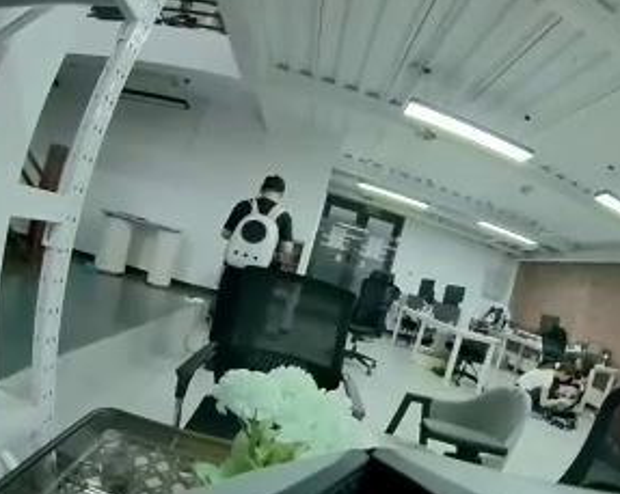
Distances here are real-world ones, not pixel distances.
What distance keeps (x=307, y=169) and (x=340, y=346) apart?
3.33 metres

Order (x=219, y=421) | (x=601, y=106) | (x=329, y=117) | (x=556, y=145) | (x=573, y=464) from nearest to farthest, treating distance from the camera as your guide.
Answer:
(x=573, y=464) → (x=219, y=421) → (x=601, y=106) → (x=556, y=145) → (x=329, y=117)

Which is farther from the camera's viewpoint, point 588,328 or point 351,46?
point 588,328

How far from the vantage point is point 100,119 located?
593mm

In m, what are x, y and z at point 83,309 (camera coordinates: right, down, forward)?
(-1.695, 0.416, 2.192)

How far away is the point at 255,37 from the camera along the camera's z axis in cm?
255.1

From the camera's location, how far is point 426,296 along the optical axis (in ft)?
13.63

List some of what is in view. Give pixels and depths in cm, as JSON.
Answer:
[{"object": "flowers", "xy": [279, 404], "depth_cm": 23.9}]

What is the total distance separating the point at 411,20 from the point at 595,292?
5.05 m

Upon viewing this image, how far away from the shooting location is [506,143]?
2.35m

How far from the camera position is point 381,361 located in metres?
3.77

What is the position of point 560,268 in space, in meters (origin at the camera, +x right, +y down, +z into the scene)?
(4.431, 0.272, 4.793)

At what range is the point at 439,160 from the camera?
155.39 inches

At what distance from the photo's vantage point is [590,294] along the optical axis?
165.39 inches

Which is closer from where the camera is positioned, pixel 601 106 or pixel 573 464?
pixel 573 464

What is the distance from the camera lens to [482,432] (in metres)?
0.95

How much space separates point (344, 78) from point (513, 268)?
3.67 metres

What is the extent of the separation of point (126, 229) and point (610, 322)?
22.906ft
